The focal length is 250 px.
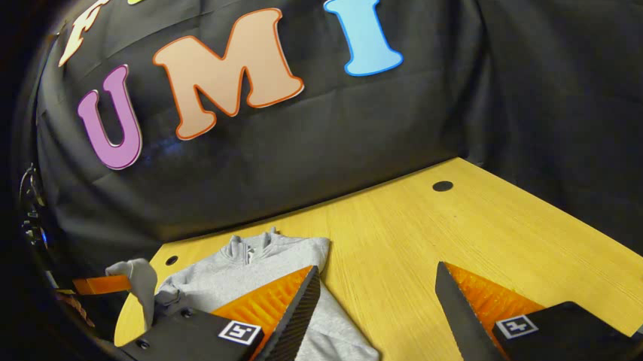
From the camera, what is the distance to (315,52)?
1.902 feet

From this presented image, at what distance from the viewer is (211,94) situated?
0.571 meters

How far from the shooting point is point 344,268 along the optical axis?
16.66 inches

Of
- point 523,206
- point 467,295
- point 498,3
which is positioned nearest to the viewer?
point 467,295

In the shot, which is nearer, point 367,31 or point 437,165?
point 367,31

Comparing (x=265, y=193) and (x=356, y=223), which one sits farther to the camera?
(x=265, y=193)

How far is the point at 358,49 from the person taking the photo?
583 millimetres

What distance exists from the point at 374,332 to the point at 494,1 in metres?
1.117

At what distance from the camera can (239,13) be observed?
50.4 cm

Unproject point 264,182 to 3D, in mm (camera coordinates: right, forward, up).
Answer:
(-162, 672, -7)

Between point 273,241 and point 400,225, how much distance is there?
0.292 m

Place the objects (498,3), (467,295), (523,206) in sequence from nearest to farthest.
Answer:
1. (467,295)
2. (523,206)
3. (498,3)

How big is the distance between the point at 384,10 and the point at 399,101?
35.1 cm

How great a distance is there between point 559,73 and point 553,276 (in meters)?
0.706

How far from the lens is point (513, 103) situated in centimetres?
63.4

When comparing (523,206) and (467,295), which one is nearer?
(467,295)

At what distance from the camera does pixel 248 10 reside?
0.506 m

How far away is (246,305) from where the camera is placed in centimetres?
10.0

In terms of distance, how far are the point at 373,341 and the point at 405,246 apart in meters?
0.221

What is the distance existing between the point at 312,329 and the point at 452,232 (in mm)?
317

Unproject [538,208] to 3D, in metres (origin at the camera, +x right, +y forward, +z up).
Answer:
(0.434, 0.342, -0.076)

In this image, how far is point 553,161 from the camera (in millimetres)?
555

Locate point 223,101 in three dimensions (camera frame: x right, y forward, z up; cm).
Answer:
(-27.6, 58.4, 23.2)
